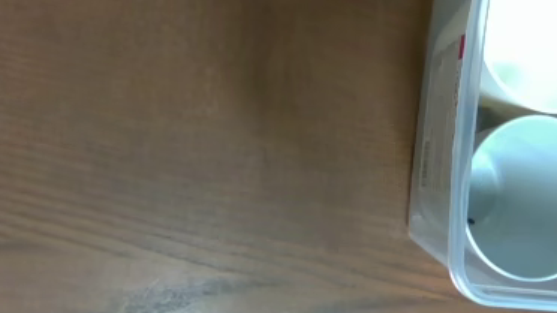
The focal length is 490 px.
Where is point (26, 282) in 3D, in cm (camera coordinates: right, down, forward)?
(-14.4, 7.2, 28.7)

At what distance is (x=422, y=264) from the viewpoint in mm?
302

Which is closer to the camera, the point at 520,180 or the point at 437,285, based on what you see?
the point at 520,180

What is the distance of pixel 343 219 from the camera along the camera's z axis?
0.980 feet

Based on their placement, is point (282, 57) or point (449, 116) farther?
point (282, 57)

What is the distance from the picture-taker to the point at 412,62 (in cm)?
30.2

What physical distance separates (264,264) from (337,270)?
0.046 meters

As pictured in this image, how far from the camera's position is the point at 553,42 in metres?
0.231

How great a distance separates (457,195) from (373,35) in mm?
132

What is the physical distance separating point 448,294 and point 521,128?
0.128 metres

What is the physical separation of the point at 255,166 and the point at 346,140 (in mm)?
58

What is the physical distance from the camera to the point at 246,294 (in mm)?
295

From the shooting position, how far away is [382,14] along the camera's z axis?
301mm

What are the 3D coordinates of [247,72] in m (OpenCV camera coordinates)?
(-0.018, -0.050, 0.296)

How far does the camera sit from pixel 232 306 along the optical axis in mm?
294

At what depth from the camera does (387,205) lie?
300 millimetres

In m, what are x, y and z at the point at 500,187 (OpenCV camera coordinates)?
(0.138, 0.019, 0.291)

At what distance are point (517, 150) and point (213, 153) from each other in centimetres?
17.7

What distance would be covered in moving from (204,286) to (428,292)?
0.141 meters

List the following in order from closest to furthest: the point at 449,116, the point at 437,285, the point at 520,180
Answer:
the point at 449,116 → the point at 520,180 → the point at 437,285

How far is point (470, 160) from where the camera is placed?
207 millimetres

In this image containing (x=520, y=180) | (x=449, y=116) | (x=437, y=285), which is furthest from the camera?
(x=437, y=285)
